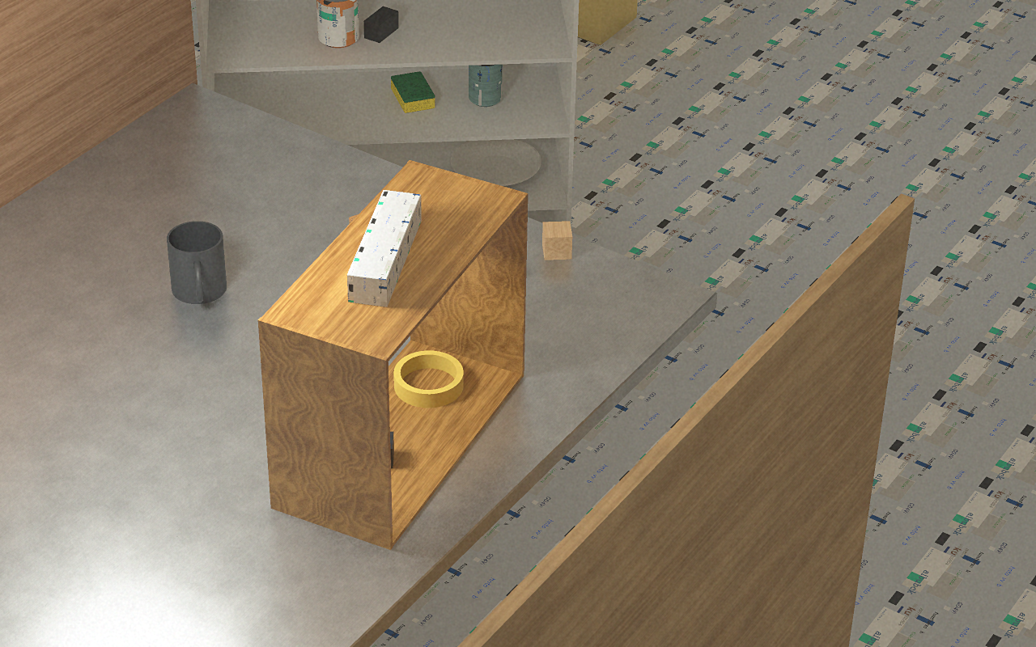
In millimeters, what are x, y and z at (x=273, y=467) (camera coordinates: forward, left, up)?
(2837, 305, -179)

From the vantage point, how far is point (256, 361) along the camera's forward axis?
3120 millimetres

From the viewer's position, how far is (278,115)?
4222 millimetres

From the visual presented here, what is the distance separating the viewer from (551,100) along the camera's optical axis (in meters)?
4.277

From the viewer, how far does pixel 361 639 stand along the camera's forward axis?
2708mm

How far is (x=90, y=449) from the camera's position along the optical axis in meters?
2.970

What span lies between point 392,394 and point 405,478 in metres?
0.172

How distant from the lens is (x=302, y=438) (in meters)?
2.783

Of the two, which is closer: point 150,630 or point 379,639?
point 150,630

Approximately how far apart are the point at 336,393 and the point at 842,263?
0.666 meters

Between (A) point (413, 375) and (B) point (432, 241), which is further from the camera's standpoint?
(A) point (413, 375)

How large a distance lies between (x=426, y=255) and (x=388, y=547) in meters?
0.366

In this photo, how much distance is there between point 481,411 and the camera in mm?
3034

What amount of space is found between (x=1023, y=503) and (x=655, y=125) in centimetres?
131.4

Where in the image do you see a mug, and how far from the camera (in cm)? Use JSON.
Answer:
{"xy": [197, 262], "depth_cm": 316.8}

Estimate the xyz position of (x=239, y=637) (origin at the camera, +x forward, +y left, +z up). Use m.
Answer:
(2.703, 0.331, -0.374)

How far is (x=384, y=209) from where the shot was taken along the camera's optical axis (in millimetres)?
2815

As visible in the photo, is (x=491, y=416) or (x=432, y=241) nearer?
(x=432, y=241)
